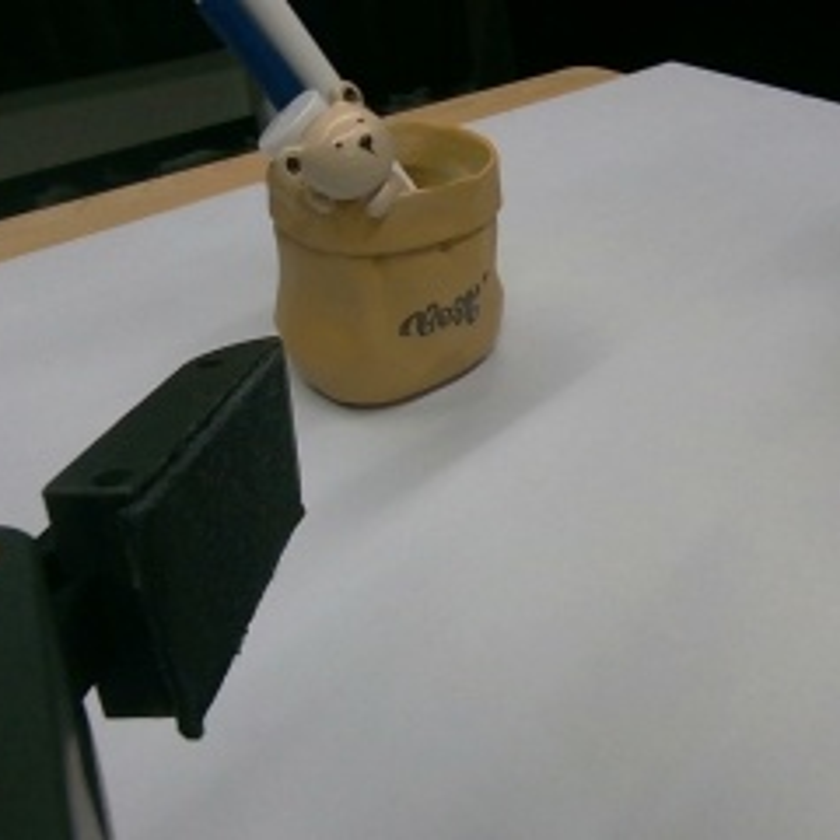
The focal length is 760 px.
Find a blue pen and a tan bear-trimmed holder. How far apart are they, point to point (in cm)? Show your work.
Blue pen: pixel (257, 61), depth ≈ 24.4 cm
Tan bear-trimmed holder: pixel (390, 295), depth ≈ 25.0 cm
Difference in the image plane ≈ 8.6 cm
Depth difference = 25.0 − 24.4 = 0.6 cm
Total distance = √(difference in the image plane² + depth difference²) = √(8.6² + 0.6²) = 8.6 cm
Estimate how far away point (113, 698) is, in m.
0.076
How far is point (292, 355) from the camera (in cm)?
27.5
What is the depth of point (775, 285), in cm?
35.3
